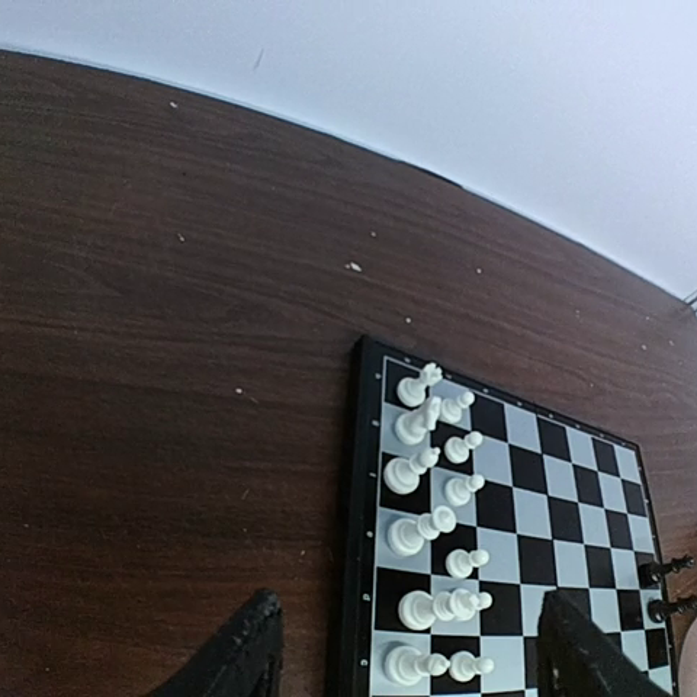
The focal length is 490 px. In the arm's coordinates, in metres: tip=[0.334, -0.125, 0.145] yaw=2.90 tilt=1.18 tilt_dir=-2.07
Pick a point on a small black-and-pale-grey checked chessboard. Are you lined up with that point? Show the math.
Small black-and-pale-grey checked chessboard: pixel (559, 516)
Spot straight below the gripper: (251, 647)
Offset right in the image ≈ 0.188 m
Offset up in the image ≈ 0.097 m
Image right, in the arm's axes = (cos(yaw), sin(yaw)) = (cos(2.90), sin(2.90)) = (-0.971, 0.239)
Image up, in the arm's axes = (-sin(yaw), cos(yaw)) = (-0.239, -0.971)
Move = offset right × image right + offset up × image up = 0.188 × (-0.971, 0.239) + 0.097 × (-0.239, -0.971) = (-0.206, -0.049) m
New position = tip + move = (0.334, -0.125) + (-0.206, -0.049) = (0.128, -0.174) m
Distance to move = √((-0.206)² + (-0.049)²) = 0.212 m
Lined up (within 0.02 m)? 0.212 ≥ 0.02, so no
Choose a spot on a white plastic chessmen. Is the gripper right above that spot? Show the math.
White plastic chessmen: pixel (408, 533)
Spot straight below the gripper: (251, 647)
Offset right in the image ≈ 0.067 m
Offset up in the image ≈ 0.064 m
Image right, in the arm's axes = (cos(yaw), sin(yaw)) = (cos(2.90), sin(2.90)) = (-0.971, 0.239)
Image up, in the arm's axes = (-sin(yaw), cos(yaw)) = (-0.239, -0.971)
Move = offset right × image right + offset up × image up = 0.067 × (-0.971, 0.239) + 0.064 × (-0.239, -0.971) = (-0.080, -0.046) m
New position = tip + move = (0.334, -0.125) + (-0.080, -0.046) = (0.254, -0.171) m
Distance to move = √((-0.080)² + (-0.046)²) = 0.092 m
Lined up (within 0.02 m)? 0.092 ≥ 0.02, so no
